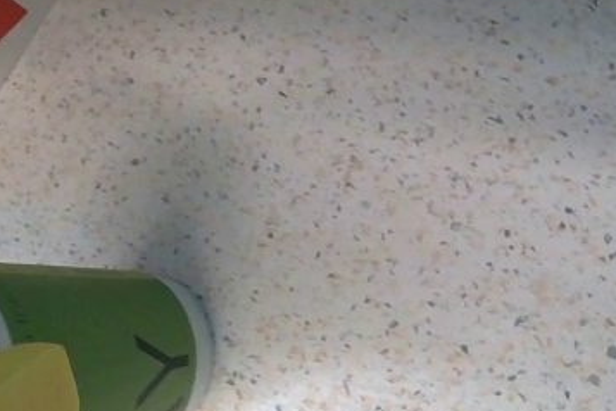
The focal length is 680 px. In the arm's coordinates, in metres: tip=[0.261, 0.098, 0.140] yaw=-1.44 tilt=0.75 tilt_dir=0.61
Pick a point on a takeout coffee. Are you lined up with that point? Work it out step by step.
Takeout coffee: pixel (125, 368)
Spot straight below the gripper: (559, 308)
Error right in the image ≈ -0.125 m
Error up in the image ≈ -0.018 m
Image right, in the arm's axes = (cos(yaw), sin(yaw)) = (cos(-1.44), sin(-1.44)) = (0.130, -0.991)
Image up, in the arm's axes = (-sin(yaw), cos(yaw)) = (0.991, 0.130)
Move = error right · image right + error up · image up = -0.125 · (0.130, -0.991) + (-0.018) · (0.991, 0.130) = (-0.034, 0.122) m
New position = tip + move = (0.261, 0.098) + (-0.034, 0.122) = (0.227, 0.220) m
Length of the move = √((-0.034)² + 0.122²) = 0.127 m
Lined up (within 0.02 m)? 0.127 ≥ 0.02, so no
